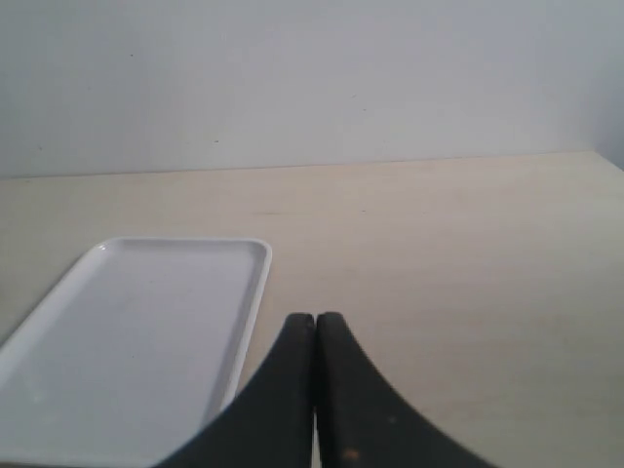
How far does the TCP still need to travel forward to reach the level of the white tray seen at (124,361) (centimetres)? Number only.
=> 21.6
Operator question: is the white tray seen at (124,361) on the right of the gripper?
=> no
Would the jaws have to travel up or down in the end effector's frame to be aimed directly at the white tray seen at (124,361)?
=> down
